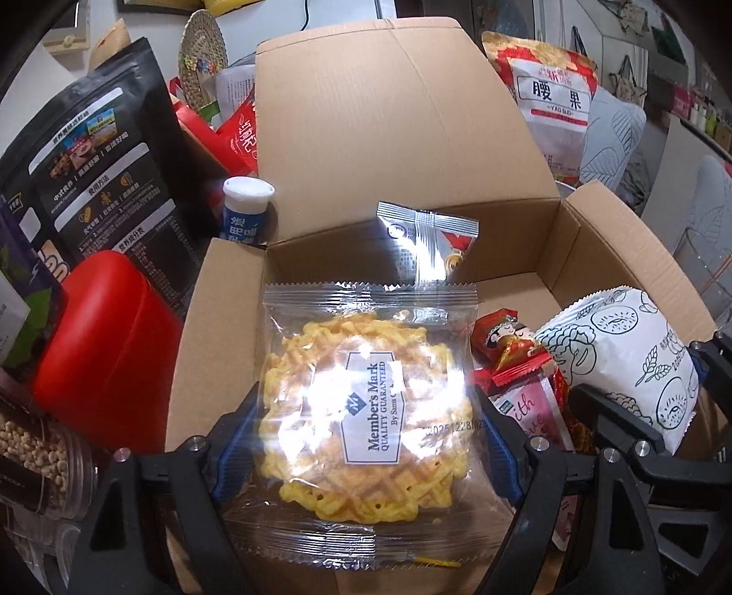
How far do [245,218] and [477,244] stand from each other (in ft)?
0.55

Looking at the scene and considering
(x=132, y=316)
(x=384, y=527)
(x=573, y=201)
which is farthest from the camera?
(x=573, y=201)

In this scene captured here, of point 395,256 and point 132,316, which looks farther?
point 395,256

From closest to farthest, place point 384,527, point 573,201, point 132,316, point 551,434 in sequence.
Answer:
1. point 384,527
2. point 132,316
3. point 551,434
4. point 573,201

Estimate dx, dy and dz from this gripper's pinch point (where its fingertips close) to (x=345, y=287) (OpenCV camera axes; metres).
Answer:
(-0.009, -0.045, 0.002)

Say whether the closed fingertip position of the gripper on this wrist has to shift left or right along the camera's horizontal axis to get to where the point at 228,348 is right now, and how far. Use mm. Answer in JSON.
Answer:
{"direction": "left", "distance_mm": 61}

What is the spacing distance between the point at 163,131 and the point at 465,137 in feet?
0.72

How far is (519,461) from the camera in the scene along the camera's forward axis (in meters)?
0.06

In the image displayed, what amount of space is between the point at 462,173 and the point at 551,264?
0.402 feet

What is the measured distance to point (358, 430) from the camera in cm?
8.5

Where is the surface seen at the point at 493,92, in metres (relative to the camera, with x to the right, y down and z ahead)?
(0.115, -0.194, 0.175)

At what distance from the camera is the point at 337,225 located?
17.4 centimetres

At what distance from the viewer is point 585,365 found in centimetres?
8.7

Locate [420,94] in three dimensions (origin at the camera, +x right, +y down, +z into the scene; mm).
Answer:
(45, -174, 176)

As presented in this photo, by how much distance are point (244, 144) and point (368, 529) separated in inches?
13.80

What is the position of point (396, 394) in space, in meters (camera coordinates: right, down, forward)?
(0.011, 0.029, 0.093)

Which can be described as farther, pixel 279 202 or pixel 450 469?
pixel 279 202

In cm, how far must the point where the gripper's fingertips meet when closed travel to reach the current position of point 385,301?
4.0

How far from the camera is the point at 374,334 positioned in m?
0.11

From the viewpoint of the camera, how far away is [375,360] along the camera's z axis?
0.328ft

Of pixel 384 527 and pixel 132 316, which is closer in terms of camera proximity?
pixel 384 527

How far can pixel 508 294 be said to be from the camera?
22.9cm

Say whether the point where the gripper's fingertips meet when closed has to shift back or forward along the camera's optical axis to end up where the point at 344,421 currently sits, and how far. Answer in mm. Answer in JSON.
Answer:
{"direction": "back", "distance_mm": 44}

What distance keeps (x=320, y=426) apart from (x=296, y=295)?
0.07 metres

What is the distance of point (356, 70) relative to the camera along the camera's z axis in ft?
0.58

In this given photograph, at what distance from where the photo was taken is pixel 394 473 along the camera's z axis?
78 mm

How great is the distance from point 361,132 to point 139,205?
0.17 meters
